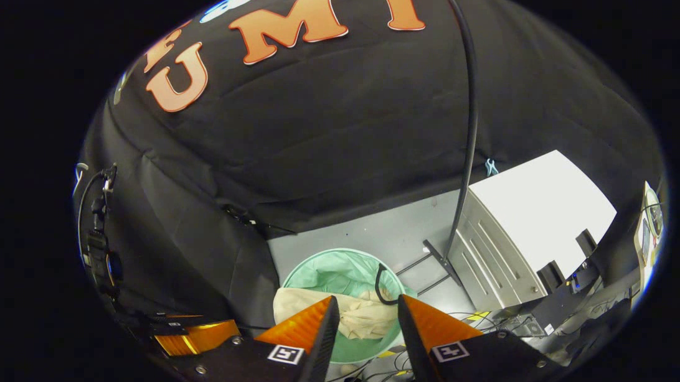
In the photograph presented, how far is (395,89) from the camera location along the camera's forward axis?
0.689 meters

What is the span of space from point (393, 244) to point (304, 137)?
774 millimetres

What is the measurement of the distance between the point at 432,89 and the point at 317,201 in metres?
0.868

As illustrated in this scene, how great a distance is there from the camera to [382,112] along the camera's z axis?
0.765 m

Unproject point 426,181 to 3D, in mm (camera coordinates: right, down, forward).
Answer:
(501, -67, 1076)

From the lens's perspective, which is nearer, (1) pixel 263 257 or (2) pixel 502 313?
(2) pixel 502 313

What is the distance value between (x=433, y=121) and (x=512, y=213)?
61.9cm

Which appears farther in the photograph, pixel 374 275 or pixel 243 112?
pixel 243 112

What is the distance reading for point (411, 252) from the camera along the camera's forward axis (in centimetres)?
95.7

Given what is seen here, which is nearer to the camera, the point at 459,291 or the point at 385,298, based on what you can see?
the point at 385,298

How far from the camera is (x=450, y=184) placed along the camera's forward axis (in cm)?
109.9

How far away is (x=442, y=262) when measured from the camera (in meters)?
0.832

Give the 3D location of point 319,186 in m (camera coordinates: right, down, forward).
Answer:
(-0.107, -0.028, 1.014)

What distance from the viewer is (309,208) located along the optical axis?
112.3 centimetres

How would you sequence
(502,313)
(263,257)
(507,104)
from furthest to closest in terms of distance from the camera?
(263,257) > (507,104) > (502,313)

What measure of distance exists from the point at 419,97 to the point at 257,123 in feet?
2.240

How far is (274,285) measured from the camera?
102.3 centimetres

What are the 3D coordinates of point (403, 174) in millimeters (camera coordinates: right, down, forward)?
(334, -104, 1019)

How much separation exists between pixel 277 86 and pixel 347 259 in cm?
76.3

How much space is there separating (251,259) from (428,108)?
50.08 inches

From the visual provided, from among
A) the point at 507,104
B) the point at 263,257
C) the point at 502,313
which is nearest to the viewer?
the point at 502,313

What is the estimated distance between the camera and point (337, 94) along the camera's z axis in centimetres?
69.5

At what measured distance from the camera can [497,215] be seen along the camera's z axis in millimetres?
373
